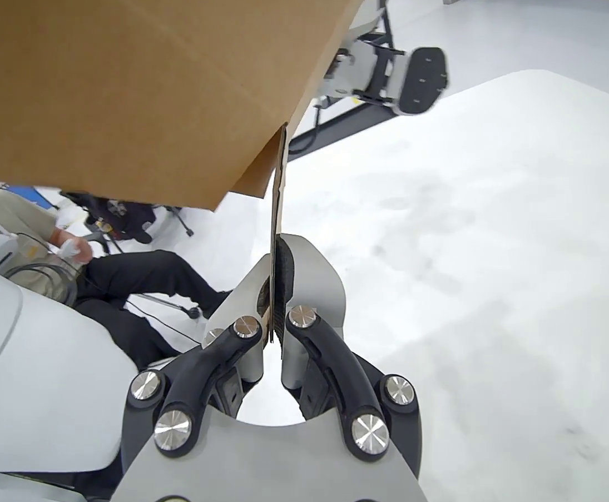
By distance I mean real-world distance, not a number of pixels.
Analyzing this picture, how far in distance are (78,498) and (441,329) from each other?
0.661 m

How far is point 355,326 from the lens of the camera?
0.296m

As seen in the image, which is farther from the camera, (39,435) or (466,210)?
(466,210)

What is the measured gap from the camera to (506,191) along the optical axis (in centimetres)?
33.3

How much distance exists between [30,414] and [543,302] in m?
0.490

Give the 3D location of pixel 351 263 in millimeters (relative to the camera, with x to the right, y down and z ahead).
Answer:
(56, 17, 357)

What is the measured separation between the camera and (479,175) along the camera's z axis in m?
0.368

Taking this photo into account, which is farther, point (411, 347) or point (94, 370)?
point (94, 370)

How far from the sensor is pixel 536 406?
7.68 inches

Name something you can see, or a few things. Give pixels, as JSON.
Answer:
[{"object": "carton", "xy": [108, 74]}]

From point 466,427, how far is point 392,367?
0.231 ft

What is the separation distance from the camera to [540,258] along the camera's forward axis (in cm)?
26.6

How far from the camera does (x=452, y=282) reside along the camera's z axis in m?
0.286

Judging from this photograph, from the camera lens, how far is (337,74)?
0.794ft

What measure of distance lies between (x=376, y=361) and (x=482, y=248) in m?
0.170

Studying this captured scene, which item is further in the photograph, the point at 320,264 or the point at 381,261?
the point at 381,261

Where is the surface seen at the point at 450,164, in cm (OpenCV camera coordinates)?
(21.5, -12.9, 40.4)

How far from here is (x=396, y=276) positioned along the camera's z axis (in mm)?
317
